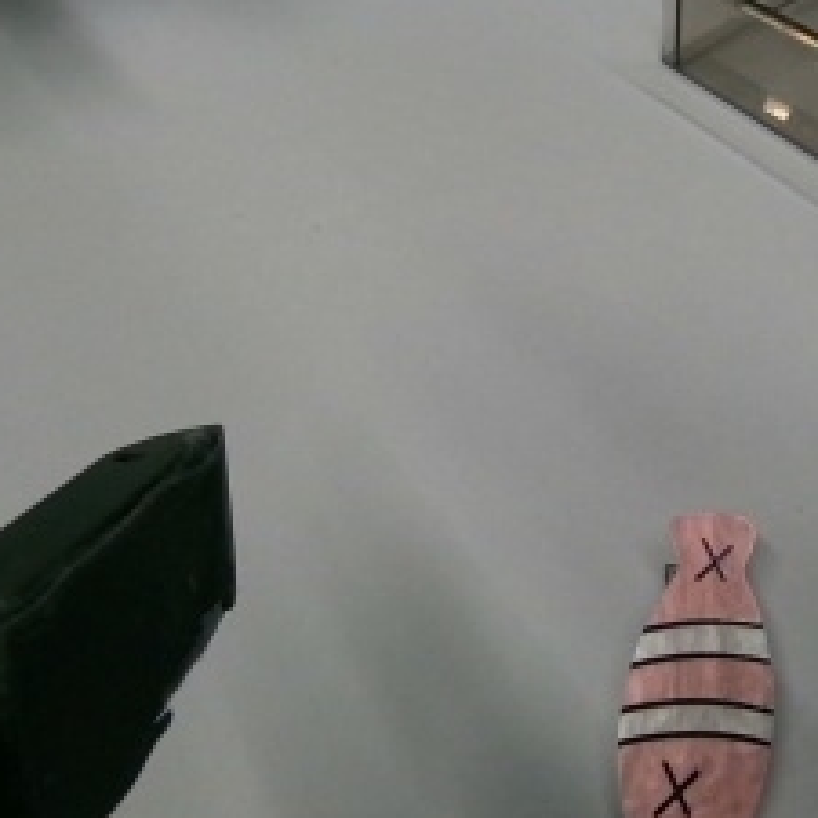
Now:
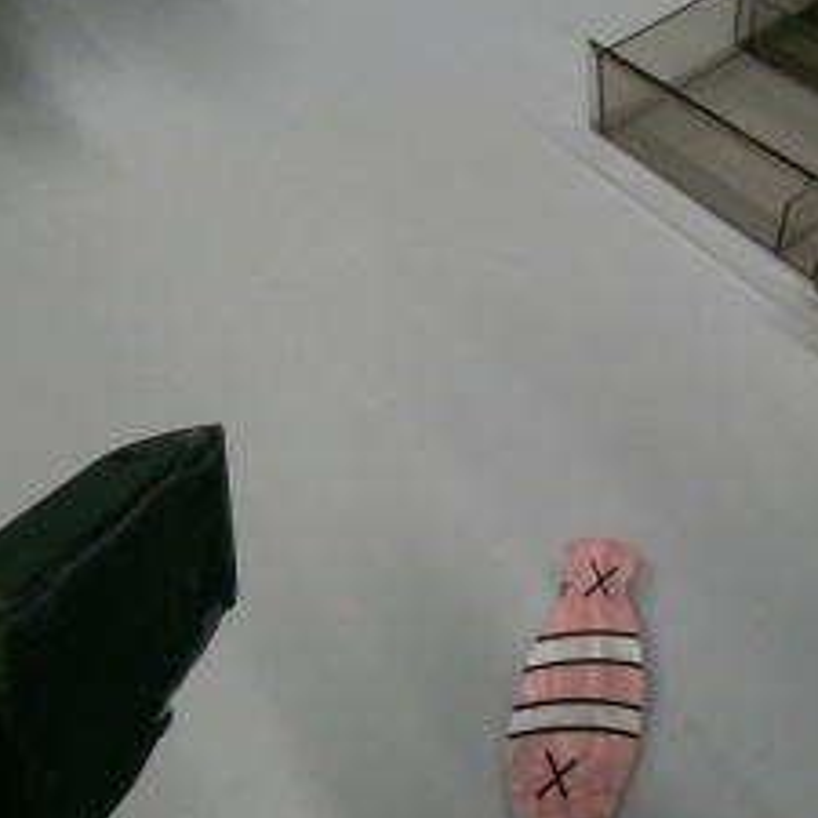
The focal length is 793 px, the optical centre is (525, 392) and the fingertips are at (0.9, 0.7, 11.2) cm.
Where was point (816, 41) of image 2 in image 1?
out of view
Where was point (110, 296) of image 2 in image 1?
[143, 243]
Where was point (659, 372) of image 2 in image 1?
[760, 328]
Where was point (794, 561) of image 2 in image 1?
out of view
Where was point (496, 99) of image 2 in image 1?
[556, 34]
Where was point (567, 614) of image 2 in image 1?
[678, 601]
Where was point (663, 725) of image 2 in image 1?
[794, 730]
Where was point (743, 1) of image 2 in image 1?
out of view
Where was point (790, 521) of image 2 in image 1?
out of view
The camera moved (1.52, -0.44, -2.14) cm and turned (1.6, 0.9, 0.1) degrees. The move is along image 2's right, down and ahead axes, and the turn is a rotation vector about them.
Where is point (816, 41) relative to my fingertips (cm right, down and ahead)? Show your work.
In image 1: out of view, so can't triangulate
Estimated depth ≈ 26.9 cm
Right of the camera = (x - centre x) × depth / focal length = (816 - 525) × 26.9 / 793 = 9.9 cm
Down from the camera = (y - centre y) × depth / focal length = (41 - 392) × 26.9 / 793 = -11.9 cm
From the fingertips = (right, down, depth) - fingertips = (9.9, -11.9, 26.9) - (0.9, 0.7, 11.2) = (9.0, -12.6, 15.7) cm
Would the fingertips close on that exact spot? no
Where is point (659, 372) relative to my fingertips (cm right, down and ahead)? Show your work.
In image 1: (760, 328)
Lens distortion: small
With the camera's turn undone = (760, 328) rotated by (-1.6, -0.9, -0.1) degrees = (746, 350)
Disparity in x = 746 - 659 = 87 px
Pixels from centre = 746 - 525 = 221 px
Depth = (focal length × move right - pixels from centre × move ahead) / disparity = (793 × 1.52 - 221 × (-2.14)) / 87 = (1205.36 - (-472.94)) / 87 = 1678.3 / 87 = 19.3 cm
Right of the camera = (x - centre x) × depth / focal length = (659 - 525) × 19.3 / 793 = 3.3 cm
Down from the camera = (y - centre y) × depth / focal length = (372 - 392) × 19.3 / 793 = -0.5 cm
From the fingertips = (right, down, depth) - fingertips = (3.3, -0.5, 19.3) - (0.9, 0.7, 11.2) = (2.4, -1.2, 8.1) cm
Would the fingertips close on that exact spot? no
